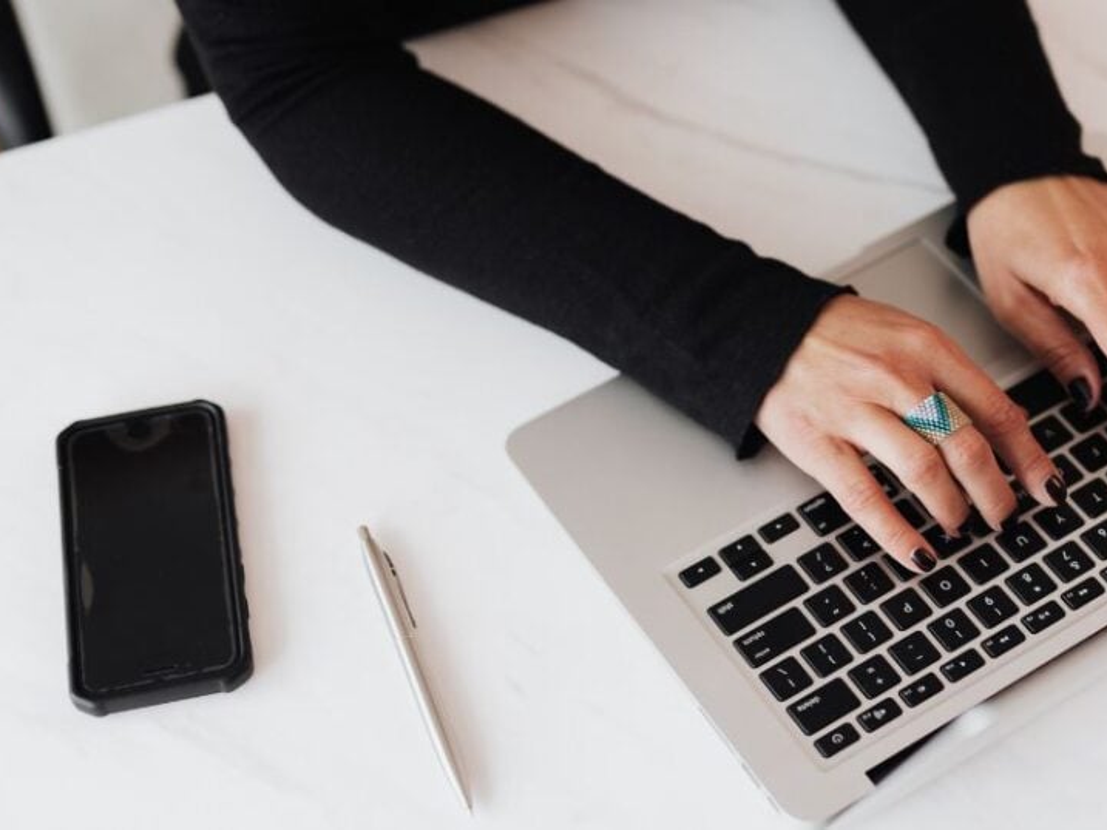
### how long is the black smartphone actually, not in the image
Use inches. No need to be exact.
It measures roughly 5 inches.

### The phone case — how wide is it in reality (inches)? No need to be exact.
It measures about 3 inches.

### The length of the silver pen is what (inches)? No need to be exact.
I'd guess 5 inches.

